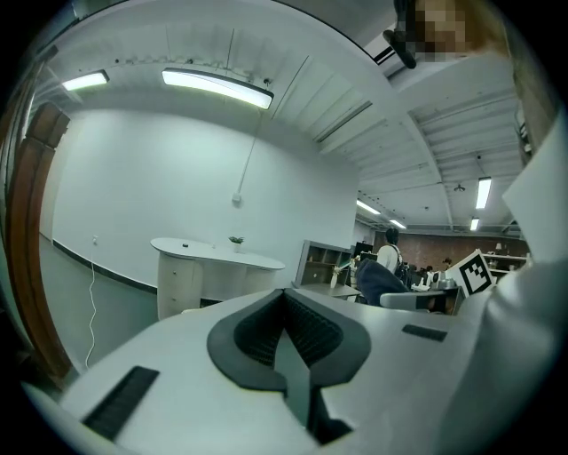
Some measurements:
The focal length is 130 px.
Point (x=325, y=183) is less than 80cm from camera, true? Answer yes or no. No.
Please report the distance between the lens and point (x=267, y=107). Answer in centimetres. 106.2cm.
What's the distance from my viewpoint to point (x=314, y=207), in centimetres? 186.1cm.
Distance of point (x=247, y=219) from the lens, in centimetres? 149.9cm.
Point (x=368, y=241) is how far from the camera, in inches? 193.8in.
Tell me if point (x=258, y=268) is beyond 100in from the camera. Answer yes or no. No.
